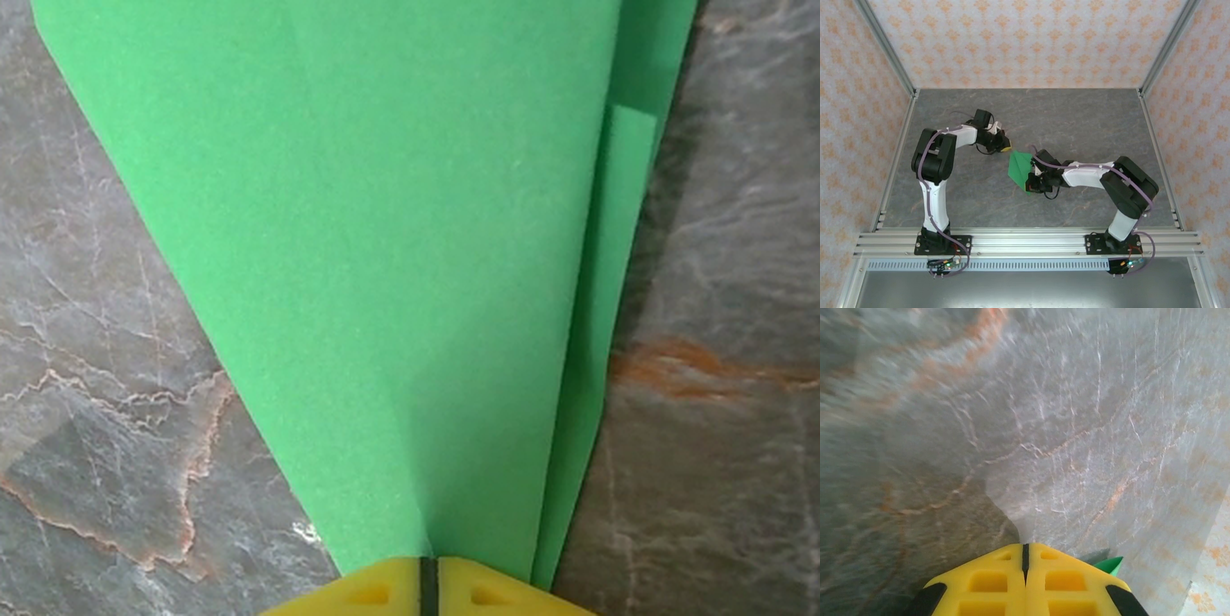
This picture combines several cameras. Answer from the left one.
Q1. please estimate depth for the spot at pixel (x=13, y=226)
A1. 13.6 cm.

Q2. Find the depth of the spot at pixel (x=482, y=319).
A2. 7.4 cm.

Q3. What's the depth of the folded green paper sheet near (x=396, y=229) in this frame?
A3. 7.8 cm.

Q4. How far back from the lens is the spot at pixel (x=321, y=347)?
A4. 9.1 cm.

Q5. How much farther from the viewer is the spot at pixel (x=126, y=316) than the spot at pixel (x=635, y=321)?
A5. 5.3 cm.

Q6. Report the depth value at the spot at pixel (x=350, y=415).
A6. 9.1 cm.

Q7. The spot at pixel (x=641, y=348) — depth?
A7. 6.8 cm.

